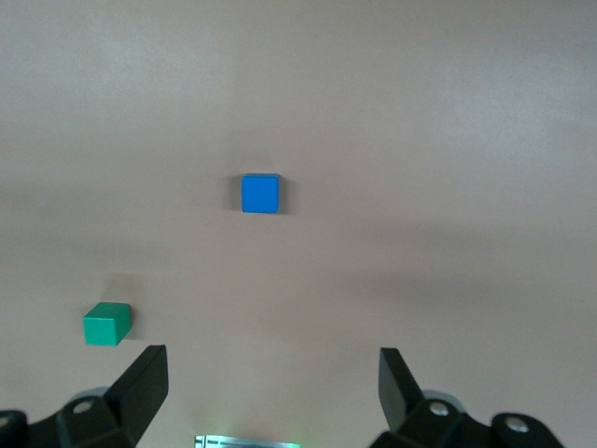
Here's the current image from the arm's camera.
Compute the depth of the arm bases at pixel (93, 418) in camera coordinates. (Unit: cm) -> ~10.1cm
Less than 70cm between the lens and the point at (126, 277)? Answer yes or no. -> yes
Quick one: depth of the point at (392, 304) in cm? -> ~59.7cm
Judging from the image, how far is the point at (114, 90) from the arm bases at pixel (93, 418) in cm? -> ~51.3cm
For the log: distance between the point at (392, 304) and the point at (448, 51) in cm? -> ~38.9cm
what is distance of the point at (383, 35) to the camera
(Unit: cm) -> ~49.0cm
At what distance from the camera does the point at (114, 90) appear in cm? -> ~50.4cm
